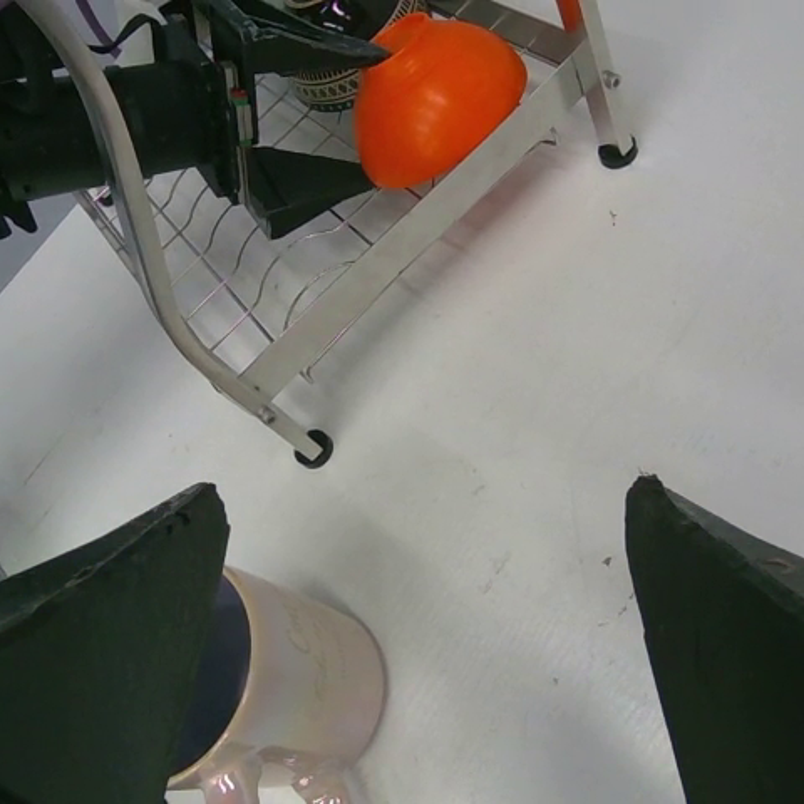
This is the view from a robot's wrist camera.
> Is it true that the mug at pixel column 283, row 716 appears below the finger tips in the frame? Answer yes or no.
yes
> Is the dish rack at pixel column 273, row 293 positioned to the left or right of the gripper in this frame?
left
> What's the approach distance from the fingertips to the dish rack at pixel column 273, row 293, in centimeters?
about 27.9 centimeters
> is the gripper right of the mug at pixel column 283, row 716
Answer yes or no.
yes
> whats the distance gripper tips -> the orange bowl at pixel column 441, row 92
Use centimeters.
about 29.5 centimeters
